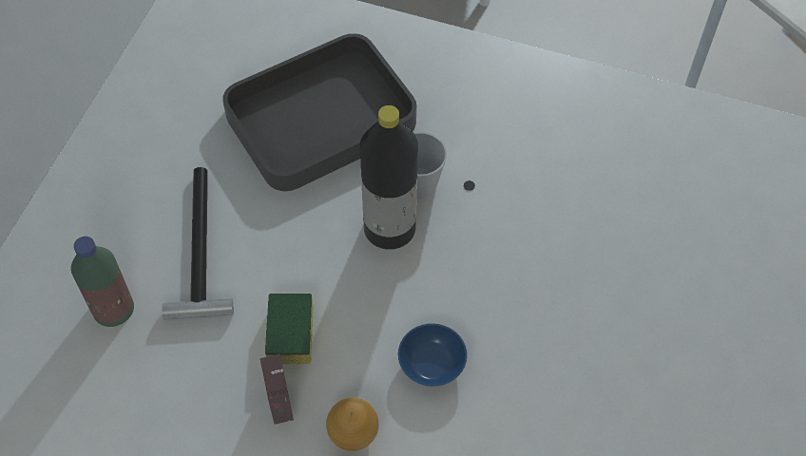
Does the hammer near [199, 262] fall at a range of less than 1 m from the camera? Return a boolean.

False

How far does the camera sit from the bowl near [432, 354] in m? No need to be exact. Digits only.

1.7

Can you tell how far the sponge near [290, 327] is from the camera in m? No need to be exact. Digits only.

1.7

Which is at a greater distance from the camera, point [623, 41] or the tray near [315, 109]?

point [623, 41]

How far is point [27, 326] from where the picture was taken in m? No need to be exact. Digits only.

1.8

Compare the depth of point [311, 161] and point [28, 71]; which is closer to the camera?

point [311, 161]

